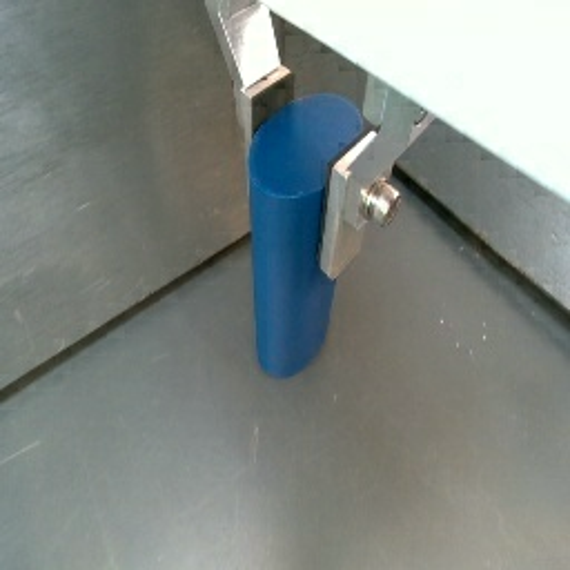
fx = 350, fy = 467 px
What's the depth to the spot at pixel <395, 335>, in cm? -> 20.6 cm
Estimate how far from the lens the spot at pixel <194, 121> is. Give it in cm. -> 21.9 cm
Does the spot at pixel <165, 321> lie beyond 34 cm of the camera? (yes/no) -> No
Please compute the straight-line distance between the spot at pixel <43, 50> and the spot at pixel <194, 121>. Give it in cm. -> 8.2 cm
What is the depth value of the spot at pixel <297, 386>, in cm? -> 19.2 cm
